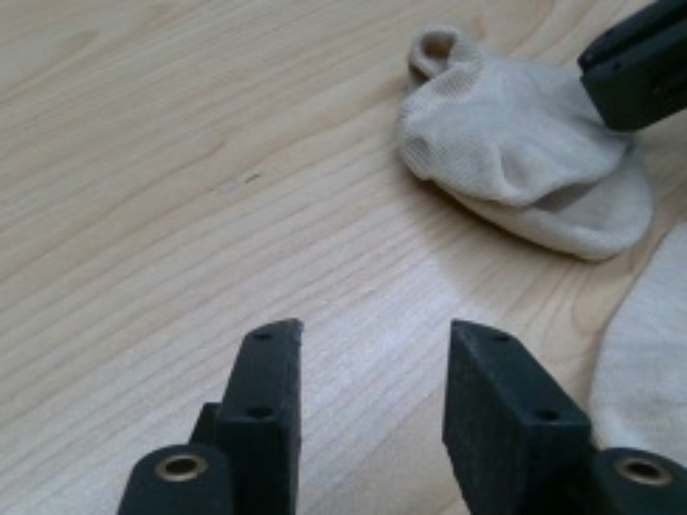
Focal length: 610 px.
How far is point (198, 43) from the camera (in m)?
0.251
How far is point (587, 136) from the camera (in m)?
0.193
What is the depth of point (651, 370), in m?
0.162
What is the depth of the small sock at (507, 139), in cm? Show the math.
True size ≈ 8.5 cm
Edge pixels: (401, 104), (649, 188)
Size in pixels = sqrt((649 - 401)^2 + (188 - 104)^2) = 262 px
Distance = focal length * true size / size in pixels = 610 * 8.5 / 262 = 19.8 cm
